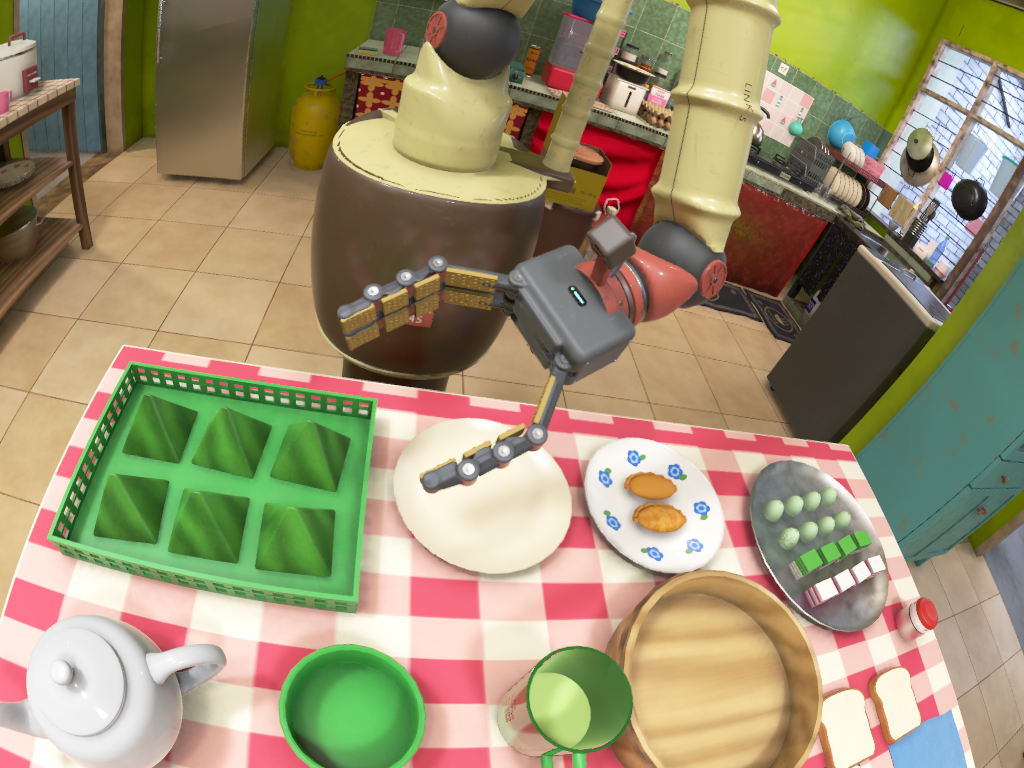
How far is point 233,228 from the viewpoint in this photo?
209.4cm

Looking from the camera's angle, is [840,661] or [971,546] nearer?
[840,661]

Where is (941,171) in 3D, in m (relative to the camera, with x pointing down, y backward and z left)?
(-1.483, -2.430, -2.998)

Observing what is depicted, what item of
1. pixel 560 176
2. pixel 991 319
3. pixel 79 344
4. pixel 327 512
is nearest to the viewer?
pixel 327 512

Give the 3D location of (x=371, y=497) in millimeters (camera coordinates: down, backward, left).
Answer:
(131, -561, 162)

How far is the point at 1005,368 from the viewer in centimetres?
107.4

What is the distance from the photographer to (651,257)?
14.99 inches

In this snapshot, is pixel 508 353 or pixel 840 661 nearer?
pixel 840 661

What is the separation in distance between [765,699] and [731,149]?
602mm

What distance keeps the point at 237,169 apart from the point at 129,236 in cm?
72.0

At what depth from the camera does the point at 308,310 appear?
1850 mm

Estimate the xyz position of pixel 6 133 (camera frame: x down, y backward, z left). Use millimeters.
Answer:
(-837, -936, 1688)

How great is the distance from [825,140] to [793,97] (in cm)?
48.2

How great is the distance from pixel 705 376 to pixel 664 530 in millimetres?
1850

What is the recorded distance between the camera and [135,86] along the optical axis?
2.25 m

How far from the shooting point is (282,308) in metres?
1.82

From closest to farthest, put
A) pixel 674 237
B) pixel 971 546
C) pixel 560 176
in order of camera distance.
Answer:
pixel 674 237 < pixel 560 176 < pixel 971 546

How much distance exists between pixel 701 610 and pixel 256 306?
5.984ft

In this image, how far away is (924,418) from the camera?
1385 millimetres

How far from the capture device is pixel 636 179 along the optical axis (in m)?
2.67

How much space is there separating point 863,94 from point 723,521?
12.836 feet

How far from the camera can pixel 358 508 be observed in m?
0.54

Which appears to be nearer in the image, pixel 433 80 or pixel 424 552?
pixel 424 552
